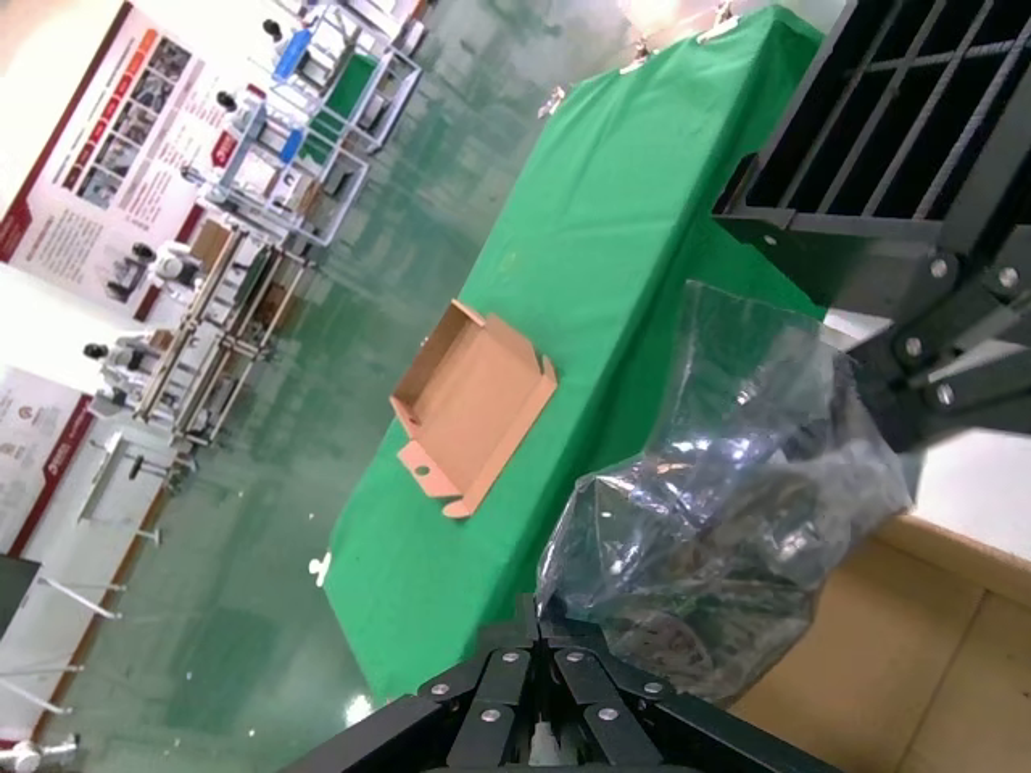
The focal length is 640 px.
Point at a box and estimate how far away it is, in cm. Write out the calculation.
Position in the image: (477, 385)
Endpoints: (416, 478), (514, 330)
Span in the image = √((514 − 416)² + (478 − 330)²) = 178 px
Real span ≈ 29.7 cm
Distance from the camera = focal length × real span ÷ span in the image = 640 × 29.7 ÷ 178 = 106.8 cm
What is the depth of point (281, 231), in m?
6.859
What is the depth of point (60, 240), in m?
7.035
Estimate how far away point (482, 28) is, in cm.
601.0
